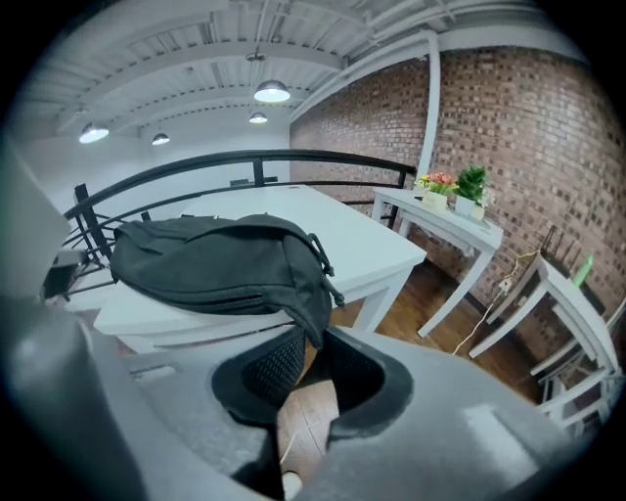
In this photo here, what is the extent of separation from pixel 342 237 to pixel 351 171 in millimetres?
2550

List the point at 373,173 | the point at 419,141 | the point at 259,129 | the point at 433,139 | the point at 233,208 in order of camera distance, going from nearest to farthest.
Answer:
the point at 233,208 < the point at 433,139 < the point at 419,141 < the point at 373,173 < the point at 259,129

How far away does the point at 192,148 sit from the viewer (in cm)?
351.4

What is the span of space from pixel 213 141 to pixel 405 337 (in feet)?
21.804

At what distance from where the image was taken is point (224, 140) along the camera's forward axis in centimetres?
391.0

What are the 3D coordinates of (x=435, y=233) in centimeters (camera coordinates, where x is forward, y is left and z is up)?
(69.7, -67.3, 10.3)

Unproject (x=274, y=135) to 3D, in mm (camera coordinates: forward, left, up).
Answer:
(4606, 1556, 4352)

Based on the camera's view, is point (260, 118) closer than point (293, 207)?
No

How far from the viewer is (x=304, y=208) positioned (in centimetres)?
46.0

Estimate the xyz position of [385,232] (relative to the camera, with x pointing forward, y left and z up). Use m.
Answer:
(0.338, -0.169, 0.047)

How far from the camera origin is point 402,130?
1320mm

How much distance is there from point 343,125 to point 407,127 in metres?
1.407

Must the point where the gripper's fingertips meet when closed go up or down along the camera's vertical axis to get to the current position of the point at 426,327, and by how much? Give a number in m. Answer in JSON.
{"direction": "down", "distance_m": 0.452}

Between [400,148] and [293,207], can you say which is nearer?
[293,207]

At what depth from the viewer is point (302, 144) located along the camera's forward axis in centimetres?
405.9

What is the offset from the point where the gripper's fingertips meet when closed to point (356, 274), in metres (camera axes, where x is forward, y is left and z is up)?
(0.103, -0.066, 0.020)

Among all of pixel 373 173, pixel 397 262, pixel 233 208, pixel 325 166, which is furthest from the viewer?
pixel 325 166

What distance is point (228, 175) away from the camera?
4.621m

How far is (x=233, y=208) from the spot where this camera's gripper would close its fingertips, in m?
0.487

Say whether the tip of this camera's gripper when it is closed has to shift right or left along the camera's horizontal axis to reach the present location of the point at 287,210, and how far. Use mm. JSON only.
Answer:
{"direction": "left", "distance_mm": 81}

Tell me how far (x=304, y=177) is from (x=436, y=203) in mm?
4469

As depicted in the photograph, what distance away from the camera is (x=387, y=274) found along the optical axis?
9.32 inches

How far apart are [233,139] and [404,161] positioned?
5.507m

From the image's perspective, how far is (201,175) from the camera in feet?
13.606

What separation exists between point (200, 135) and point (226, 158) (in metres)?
5.430

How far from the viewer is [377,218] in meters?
1.040

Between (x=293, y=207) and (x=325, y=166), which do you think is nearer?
(x=293, y=207)
